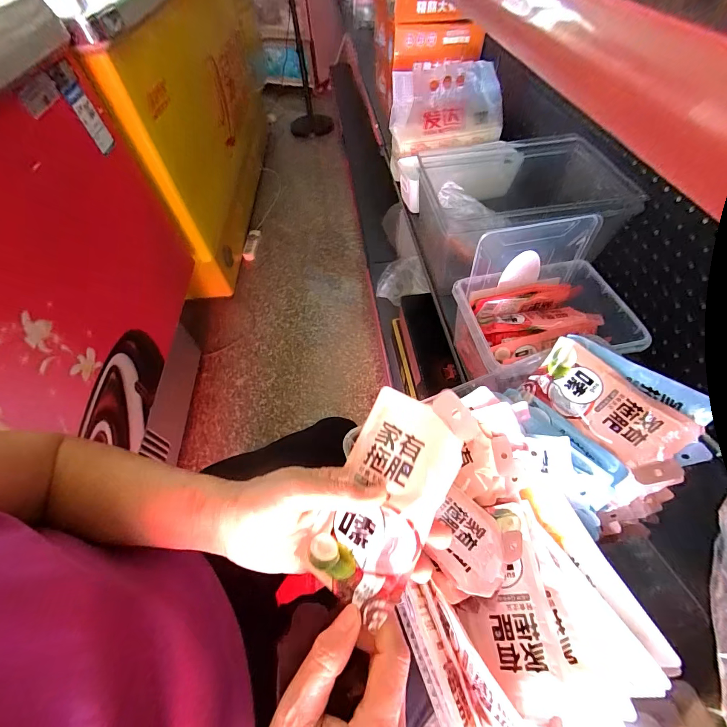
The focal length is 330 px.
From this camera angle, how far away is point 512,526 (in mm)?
302

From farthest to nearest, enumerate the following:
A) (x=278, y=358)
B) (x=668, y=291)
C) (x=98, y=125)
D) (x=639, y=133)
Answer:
1. (x=278, y=358)
2. (x=98, y=125)
3. (x=639, y=133)
4. (x=668, y=291)

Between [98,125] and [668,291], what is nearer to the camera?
[668,291]

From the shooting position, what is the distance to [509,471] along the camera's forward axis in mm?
309

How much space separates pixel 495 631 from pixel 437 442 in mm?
173

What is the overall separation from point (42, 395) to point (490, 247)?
68.4 centimetres

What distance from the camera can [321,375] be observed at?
3.821 feet

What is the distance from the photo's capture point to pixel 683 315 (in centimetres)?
48.7

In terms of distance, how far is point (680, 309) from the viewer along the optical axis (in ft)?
1.609

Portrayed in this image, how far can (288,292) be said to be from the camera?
140.1 cm

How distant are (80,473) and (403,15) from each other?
1.542 metres

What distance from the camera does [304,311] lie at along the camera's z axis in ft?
4.360

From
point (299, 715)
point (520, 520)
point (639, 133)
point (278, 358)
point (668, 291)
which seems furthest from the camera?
point (278, 358)

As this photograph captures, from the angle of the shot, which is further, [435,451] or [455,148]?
[455,148]

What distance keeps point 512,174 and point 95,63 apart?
3.104 ft

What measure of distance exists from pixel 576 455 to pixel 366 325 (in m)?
1.010

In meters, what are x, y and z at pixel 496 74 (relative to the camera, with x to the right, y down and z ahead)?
(0.336, -0.731, 0.846)

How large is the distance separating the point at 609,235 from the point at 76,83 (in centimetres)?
107.7

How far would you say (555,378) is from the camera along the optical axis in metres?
0.365

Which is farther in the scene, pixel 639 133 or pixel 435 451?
pixel 639 133

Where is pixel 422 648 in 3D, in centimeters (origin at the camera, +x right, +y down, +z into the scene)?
(4.1, 20.0, 23.6)

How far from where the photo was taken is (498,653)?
0.847 ft

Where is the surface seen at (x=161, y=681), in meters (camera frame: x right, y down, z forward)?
(-0.134, 0.211, 0.222)
